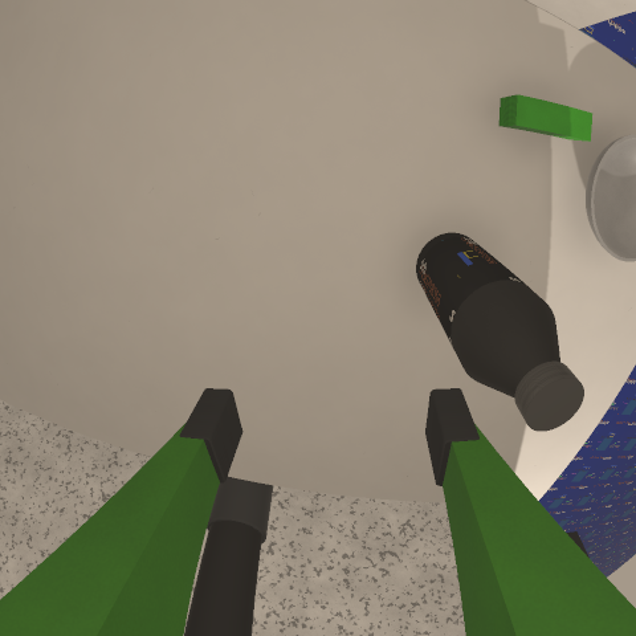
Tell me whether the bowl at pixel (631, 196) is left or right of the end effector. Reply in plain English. To reach the bowl at pixel (631, 196), the hand has to go right.
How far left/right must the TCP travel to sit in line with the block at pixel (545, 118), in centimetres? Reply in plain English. To be in line with the block at pixel (545, 118), the fingertips should slide 14.6 cm right.
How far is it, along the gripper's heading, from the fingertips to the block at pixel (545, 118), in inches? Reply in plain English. The fingertips would draw even with the block at pixel (545, 118) after a forward move of 6.4 in.
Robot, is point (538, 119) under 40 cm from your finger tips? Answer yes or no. yes
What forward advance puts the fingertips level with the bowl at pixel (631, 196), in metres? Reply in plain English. Along where the gripper points, the separation between its tips and the bowl at pixel (631, 196) is 0.198 m.
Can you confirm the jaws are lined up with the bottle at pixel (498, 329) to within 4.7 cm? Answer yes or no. no
